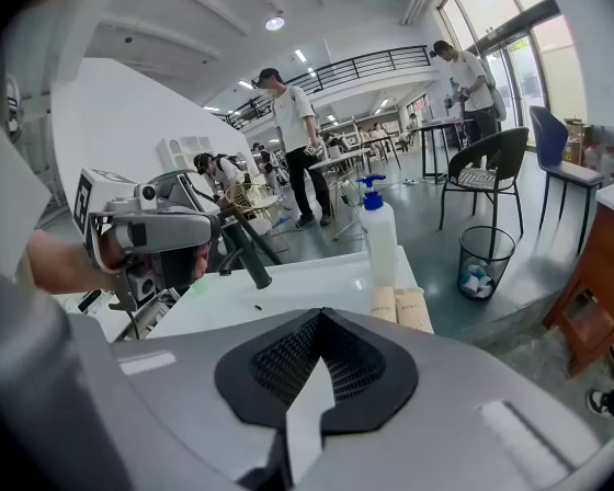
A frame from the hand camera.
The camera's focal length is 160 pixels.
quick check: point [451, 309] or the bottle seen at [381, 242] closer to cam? the bottle seen at [381, 242]
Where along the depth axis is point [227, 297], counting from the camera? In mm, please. 446 mm
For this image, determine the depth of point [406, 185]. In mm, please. 1857 mm
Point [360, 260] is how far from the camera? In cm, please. 36.6 cm
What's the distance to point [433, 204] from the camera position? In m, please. 1.273 m
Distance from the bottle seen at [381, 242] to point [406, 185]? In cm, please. 215.4 cm
